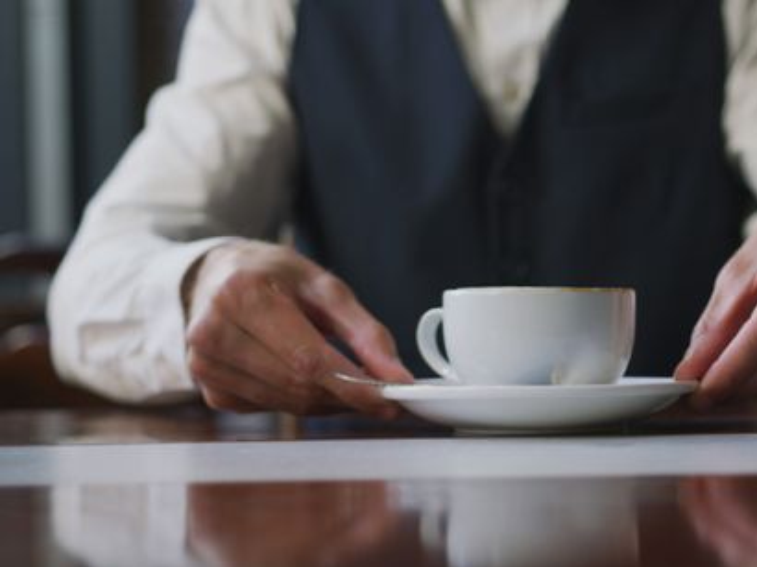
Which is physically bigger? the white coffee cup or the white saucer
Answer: white saucer
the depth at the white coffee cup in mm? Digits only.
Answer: 953
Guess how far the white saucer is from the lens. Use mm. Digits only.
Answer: 892
